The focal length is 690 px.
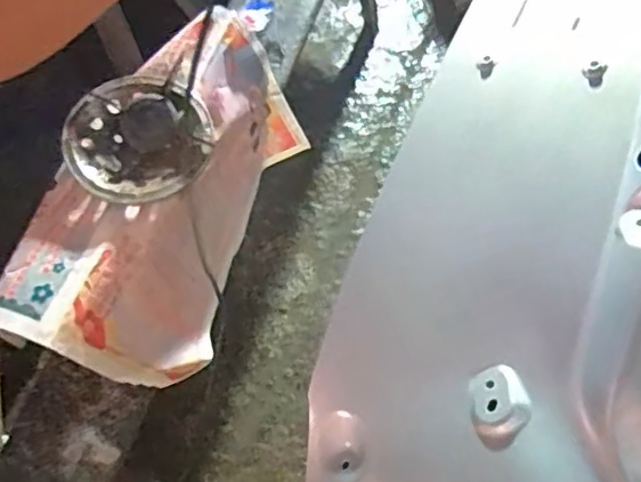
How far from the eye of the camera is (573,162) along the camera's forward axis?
649mm

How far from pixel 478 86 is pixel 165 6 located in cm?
89.4

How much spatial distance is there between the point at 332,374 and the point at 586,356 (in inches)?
9.55

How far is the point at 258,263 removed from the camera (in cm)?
162.7

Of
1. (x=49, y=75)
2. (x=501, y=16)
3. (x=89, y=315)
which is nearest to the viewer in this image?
(x=501, y=16)

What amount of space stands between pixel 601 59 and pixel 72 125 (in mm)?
713

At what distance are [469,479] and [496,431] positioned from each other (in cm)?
5.2

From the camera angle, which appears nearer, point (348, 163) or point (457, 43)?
point (457, 43)

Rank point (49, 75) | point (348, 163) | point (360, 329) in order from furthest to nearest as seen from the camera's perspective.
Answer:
point (348, 163) → point (49, 75) → point (360, 329)

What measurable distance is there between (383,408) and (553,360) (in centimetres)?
16.2

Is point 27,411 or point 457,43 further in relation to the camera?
point 27,411

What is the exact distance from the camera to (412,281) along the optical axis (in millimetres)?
694

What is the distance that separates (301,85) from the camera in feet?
5.943

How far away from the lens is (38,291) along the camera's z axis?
900 millimetres

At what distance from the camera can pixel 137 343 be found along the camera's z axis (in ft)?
3.208

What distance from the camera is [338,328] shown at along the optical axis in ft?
2.308

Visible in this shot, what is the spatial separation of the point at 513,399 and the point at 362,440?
0.494 feet

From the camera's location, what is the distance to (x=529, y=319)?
60.5 cm

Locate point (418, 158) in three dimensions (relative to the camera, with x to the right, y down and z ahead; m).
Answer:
(0.107, -0.091, 0.752)

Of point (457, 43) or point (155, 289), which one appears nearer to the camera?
point (457, 43)

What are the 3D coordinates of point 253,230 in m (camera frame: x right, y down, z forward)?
(-0.158, -0.026, 1.626)

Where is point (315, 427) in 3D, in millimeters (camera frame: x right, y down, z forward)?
(-5, 180, 658)

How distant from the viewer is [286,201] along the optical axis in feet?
5.440
